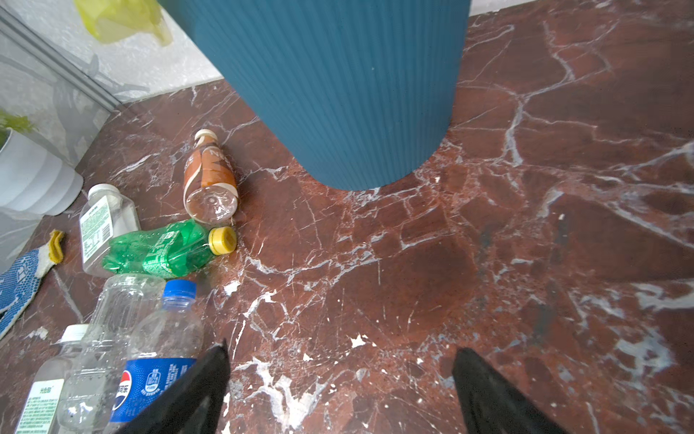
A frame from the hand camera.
**In this picture, how far from the camera is the surface at (108,254)?**
~29.3cm

**Estimate the depth separation of the surface at (189,132) relative to the surface at (308,57).**
~31.2cm

**Can you see whether the surface at (540,63) or the surface at (137,405) is farther from the camera?**
The surface at (540,63)

